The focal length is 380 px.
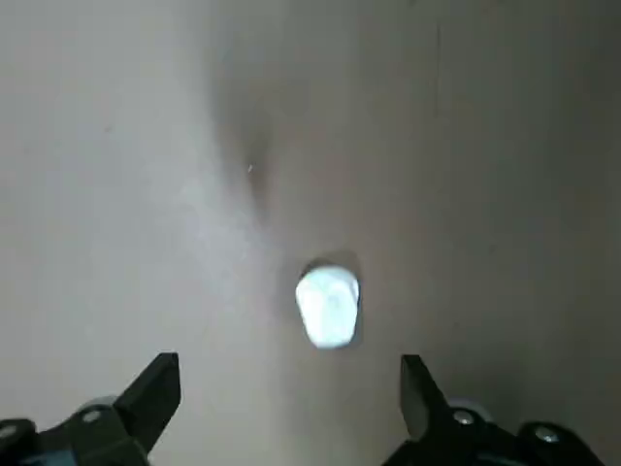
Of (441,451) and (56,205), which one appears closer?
(441,451)

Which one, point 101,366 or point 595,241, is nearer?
point 595,241

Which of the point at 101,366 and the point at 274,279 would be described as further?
the point at 101,366

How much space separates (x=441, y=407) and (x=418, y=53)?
174mm

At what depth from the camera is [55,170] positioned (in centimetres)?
22.2

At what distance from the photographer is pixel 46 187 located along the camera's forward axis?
0.226 meters

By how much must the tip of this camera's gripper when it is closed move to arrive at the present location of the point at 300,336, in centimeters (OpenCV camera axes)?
(0.0, 1.8, 10.8)

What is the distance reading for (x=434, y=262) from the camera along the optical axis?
0.242m

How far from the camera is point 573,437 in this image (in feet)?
0.290

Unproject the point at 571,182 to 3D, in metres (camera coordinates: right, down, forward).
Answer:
(0.154, -0.034, 0.222)

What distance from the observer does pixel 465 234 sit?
23.5cm

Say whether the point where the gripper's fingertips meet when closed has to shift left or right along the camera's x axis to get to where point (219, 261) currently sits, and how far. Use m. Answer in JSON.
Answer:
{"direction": "left", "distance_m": 0.051}

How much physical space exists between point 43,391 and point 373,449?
0.260 meters

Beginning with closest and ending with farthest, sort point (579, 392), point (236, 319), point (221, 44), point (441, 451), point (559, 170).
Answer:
1. point (441, 451)
2. point (221, 44)
3. point (559, 170)
4. point (236, 319)
5. point (579, 392)

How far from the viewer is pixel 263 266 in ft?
0.801

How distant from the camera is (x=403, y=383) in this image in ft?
0.432

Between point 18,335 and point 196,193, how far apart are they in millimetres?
173

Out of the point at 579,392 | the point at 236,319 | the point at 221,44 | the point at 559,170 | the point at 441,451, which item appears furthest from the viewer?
the point at 579,392

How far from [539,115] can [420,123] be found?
0.217 ft

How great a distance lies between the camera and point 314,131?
21.3 cm

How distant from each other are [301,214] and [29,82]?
0.166 meters

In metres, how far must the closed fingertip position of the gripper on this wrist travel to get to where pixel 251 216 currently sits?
0.104

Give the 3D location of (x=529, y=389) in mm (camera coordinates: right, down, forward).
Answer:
(162, 113, 279)

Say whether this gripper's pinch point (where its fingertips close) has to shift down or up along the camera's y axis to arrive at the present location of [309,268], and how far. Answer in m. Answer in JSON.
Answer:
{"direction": "up", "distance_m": 0.031}

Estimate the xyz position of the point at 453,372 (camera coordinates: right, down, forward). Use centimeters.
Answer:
(10.3, 9.8, 27.3)

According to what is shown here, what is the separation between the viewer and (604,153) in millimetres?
216

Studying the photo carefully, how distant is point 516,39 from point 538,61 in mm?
17
